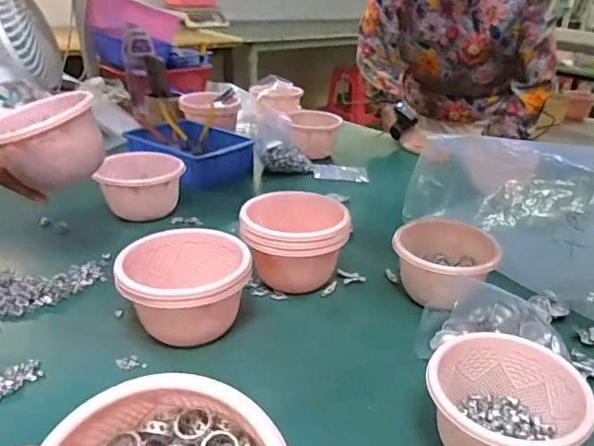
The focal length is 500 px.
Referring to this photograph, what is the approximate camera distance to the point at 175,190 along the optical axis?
0.93m

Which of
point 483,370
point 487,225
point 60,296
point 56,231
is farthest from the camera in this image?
point 56,231

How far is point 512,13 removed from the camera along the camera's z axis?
44.61 inches

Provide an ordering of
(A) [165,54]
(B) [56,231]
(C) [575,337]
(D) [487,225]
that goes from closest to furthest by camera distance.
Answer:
1. (C) [575,337]
2. (D) [487,225]
3. (B) [56,231]
4. (A) [165,54]

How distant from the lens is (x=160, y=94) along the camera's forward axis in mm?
1351

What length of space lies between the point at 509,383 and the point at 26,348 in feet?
1.82

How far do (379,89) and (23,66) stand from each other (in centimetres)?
77.9

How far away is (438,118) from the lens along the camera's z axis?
1.43m

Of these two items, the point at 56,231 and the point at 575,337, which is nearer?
the point at 575,337

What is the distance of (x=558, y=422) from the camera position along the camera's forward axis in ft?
1.47

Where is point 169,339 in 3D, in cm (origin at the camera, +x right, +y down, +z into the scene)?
(-14.4, 13.5, 58.8)

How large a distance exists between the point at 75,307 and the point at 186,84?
1.03m

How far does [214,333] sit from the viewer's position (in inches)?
23.83

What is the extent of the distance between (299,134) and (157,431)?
3.050 ft

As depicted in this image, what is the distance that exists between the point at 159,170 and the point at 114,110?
455mm

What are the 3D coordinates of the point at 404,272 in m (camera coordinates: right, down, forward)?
(0.154, 0.070, 0.694)

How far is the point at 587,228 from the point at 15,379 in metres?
0.76

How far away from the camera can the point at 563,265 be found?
70.7 centimetres

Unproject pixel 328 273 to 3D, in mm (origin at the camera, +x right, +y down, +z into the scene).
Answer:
(47, 75, 725)

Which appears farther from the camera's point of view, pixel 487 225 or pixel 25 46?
pixel 25 46

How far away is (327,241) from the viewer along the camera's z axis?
681mm

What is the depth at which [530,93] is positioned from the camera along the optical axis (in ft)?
3.98

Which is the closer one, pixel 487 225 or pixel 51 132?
pixel 51 132
